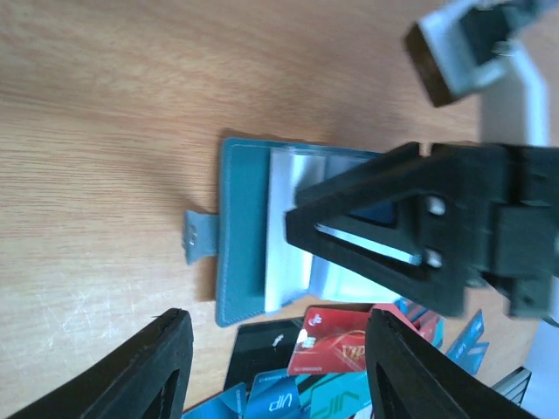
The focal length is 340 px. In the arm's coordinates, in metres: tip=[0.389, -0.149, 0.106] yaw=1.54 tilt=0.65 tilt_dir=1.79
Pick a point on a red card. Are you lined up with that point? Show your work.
Red card: at (330, 342)
Spot straight below the gripper: (164, 226)
Error right in the picture ≈ 0.118 m
Error up in the picture ≈ -0.120 m
Picture right, in the arm's axes = (cos(yaw), sin(yaw)) = (cos(1.54), sin(1.54)) = (0.031, 1.000)
Picture up, in the arm's axes = (-sin(yaw), cos(yaw)) = (-1.000, 0.031)
Move = error right × picture right + error up × picture up = 0.118 × (0.031, 1.000) + (-0.120) × (-1.000, 0.031) = (0.124, 0.114) m
Target = tip + move = (0.389, -0.149) + (0.124, 0.114) = (0.513, -0.035) m
Distance to move = √(0.124² + 0.114²) = 0.168 m
Lined up (within 0.02 m)? 0.168 ≥ 0.02, so no
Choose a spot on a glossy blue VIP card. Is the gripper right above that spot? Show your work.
Glossy blue VIP card: at (274, 394)
Spot straight below the gripper: (164, 226)
Error right in the picture ≈ 0.067 m
Error up in the picture ≈ -0.146 m
Picture right, in the arm's axes = (cos(yaw), sin(yaw)) = (cos(1.54), sin(1.54)) = (0.031, 1.000)
Picture up, in the arm's axes = (-sin(yaw), cos(yaw)) = (-1.000, 0.031)
Move = error right × picture right + error up × picture up = 0.067 × (0.031, 1.000) + (-0.146) × (-1.000, 0.031) = (0.148, 0.062) m
Target = tip + move = (0.389, -0.149) + (0.148, 0.062) = (0.537, -0.087) m
Distance to move = √(0.148² + 0.062²) = 0.160 m
Lined up (within 0.02 m)? 0.160 ≥ 0.02, so no
